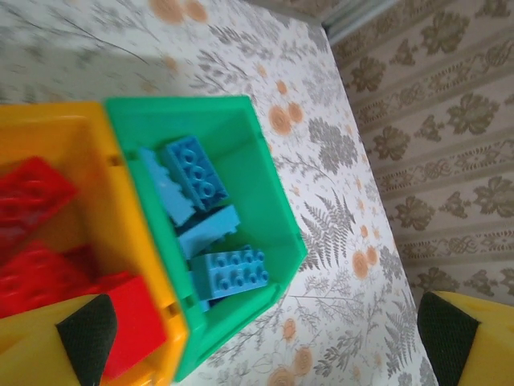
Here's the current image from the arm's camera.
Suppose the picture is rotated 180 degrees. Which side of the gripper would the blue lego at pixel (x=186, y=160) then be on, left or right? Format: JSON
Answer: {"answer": "right"}
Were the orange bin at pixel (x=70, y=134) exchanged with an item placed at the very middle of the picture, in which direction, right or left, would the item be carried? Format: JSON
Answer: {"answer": "left"}
